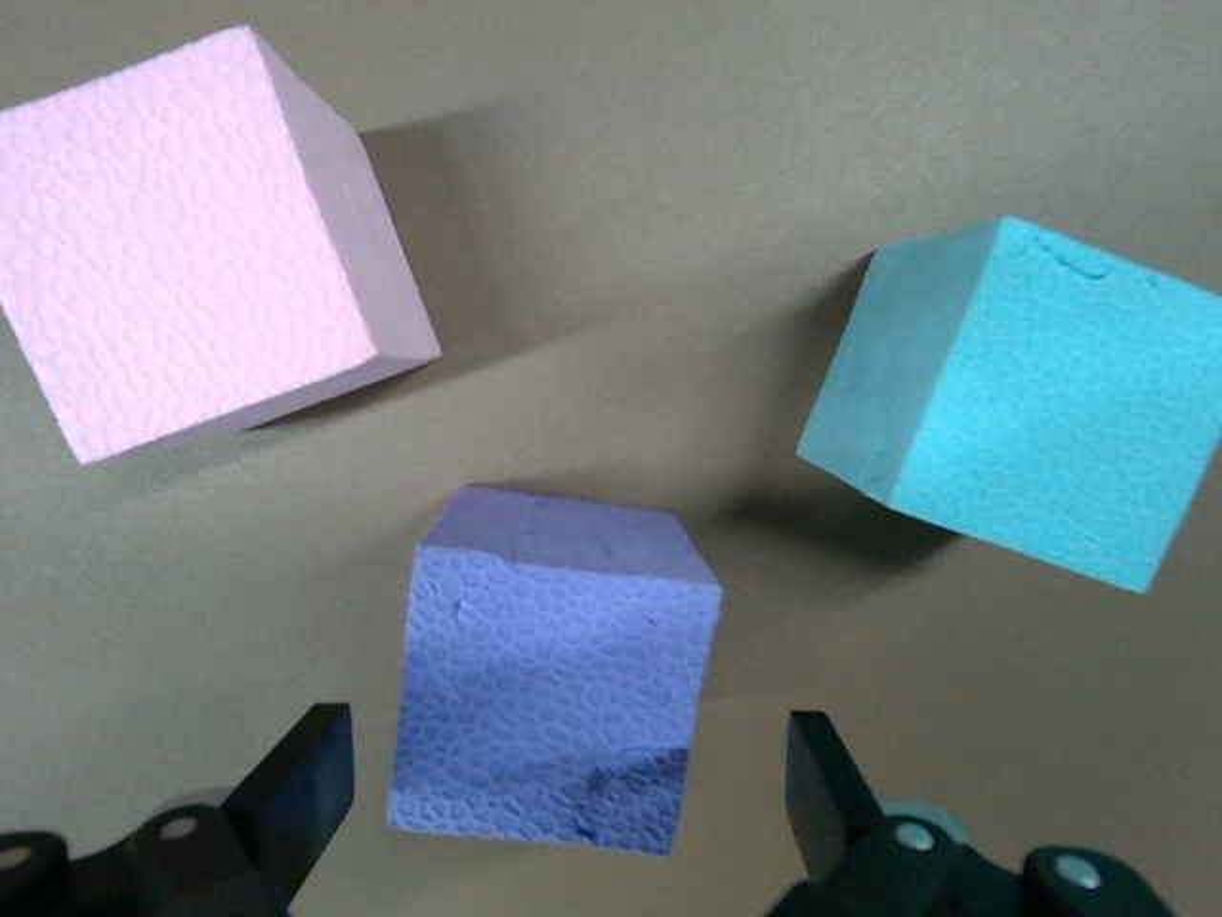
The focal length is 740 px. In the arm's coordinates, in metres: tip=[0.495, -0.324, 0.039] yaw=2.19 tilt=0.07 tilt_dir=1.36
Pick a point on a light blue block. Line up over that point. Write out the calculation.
Light blue block: pixel (1022, 394)
Where the gripper would land: (570, 746)
Gap right in the image ≈ 0.089 m
Gap up in the image ≈ 0.077 m
Image right, in the arm's axes = (cos(yaw), sin(yaw)) = (cos(2.19), sin(2.19)) = (-0.580, 0.814)
Image up, in the arm's axes = (-sin(yaw), cos(yaw)) = (-0.814, -0.580)
Move = gap right · image right + gap up · image up = 0.089 · (-0.580, 0.814) + 0.077 · (-0.814, -0.580) = (-0.114, 0.028) m
Goal = tip + move = (0.495, -0.324) + (-0.114, 0.028) = (0.381, -0.296) m
Distance to move = √((-0.114)² + 0.028²) = 0.117 m
Lined up to begin with (within 0.02 m)? 0.117 ≥ 0.02, so no
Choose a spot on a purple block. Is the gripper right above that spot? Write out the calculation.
Purple block: pixel (554, 660)
Where the gripper would land: (570, 746)
Gap right in the image ≈ -0.002 m
Gap up in the image ≈ 0.028 m
Image right, in the arm's axes = (cos(yaw), sin(yaw)) = (cos(2.19), sin(2.19)) = (-0.580, 0.814)
Image up, in the arm's axes = (-sin(yaw), cos(yaw)) = (-0.814, -0.580)
Move = gap right · image right + gap up · image up = -0.002 · (-0.580, 0.814) + 0.028 · (-0.814, -0.580) = (-0.022, -0.018) m
Goal = tip + move = (0.495, -0.324) + (-0.022, -0.018) = (0.473, -0.342) m
Distance to move = √((-0.022)² + (-0.018)²) = 0.028 m
Lined up (within 0.02 m)? 0.028 ≥ 0.02, so no
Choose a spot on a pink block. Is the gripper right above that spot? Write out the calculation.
Pink block: pixel (193, 239)
Where the gripper would land: (570, 746)
Gap right in the image ≈ -0.062 m
Gap up in the image ≈ 0.107 m
Image right, in the arm's axes = (cos(yaw), sin(yaw)) = (cos(2.19), sin(2.19)) = (-0.580, 0.814)
Image up, in the arm's axes = (-sin(yaw), cos(yaw)) = (-0.814, -0.580)
Move = gap right · image right + gap up · image up = -0.062 · (-0.580, 0.814) + 0.107 · (-0.814, -0.580) = (-0.051, -0.113) m
Goal = tip + move = (0.495, -0.324) + (-0.051, -0.113) = (0.444, -0.437) m
Distance to move = √((-0.051)² + (-0.113)²) = 0.124 m
Lined up (within 0.02 m)? 0.124 ≥ 0.02, so no
